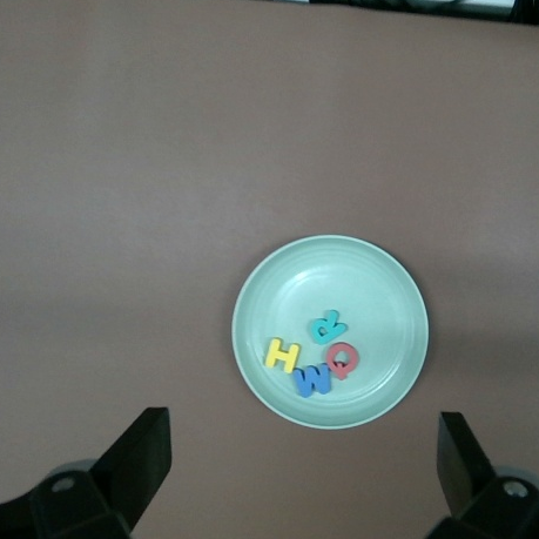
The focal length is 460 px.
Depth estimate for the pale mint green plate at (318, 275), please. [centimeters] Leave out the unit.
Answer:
48.2
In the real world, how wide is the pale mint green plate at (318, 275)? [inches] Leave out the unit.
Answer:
7.8
